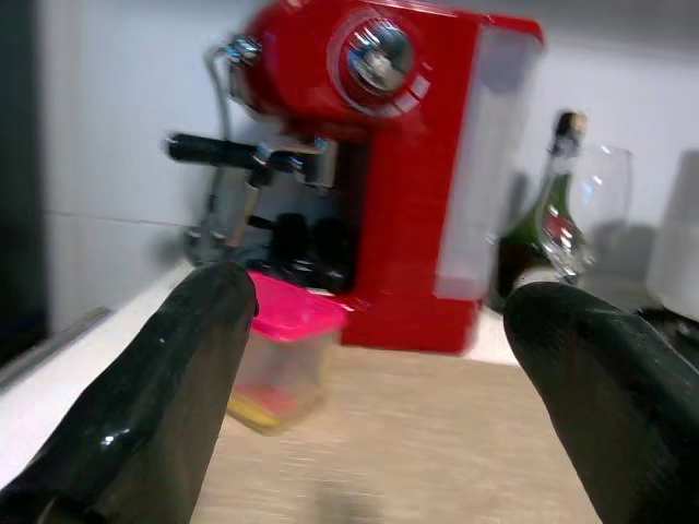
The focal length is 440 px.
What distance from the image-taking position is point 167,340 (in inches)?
2.58

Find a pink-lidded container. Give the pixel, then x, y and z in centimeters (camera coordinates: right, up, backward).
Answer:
[280,349], at (-3.9, -5.0, -23.7)

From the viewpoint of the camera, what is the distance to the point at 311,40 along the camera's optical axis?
32.9cm

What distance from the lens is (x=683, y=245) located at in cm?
45.0

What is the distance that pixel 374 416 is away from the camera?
10.97 inches

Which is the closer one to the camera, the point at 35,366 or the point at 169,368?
the point at 169,368

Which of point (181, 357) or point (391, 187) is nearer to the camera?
point (181, 357)

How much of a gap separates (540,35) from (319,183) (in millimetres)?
229

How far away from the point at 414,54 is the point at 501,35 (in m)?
0.074

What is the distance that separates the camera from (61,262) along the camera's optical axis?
0.590 metres

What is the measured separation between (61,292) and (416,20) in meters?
0.568

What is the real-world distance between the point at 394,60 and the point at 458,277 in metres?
0.186

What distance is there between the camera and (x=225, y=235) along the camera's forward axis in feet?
1.345

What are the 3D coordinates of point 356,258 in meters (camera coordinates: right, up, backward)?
(0.004, -0.001, -0.391)

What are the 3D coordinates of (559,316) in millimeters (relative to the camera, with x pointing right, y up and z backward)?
(39, -11, -82)

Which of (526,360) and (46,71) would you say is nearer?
(526,360)

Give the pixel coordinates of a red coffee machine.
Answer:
[376, 154]

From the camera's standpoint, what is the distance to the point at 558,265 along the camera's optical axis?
1.484 ft

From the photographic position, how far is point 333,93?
338mm
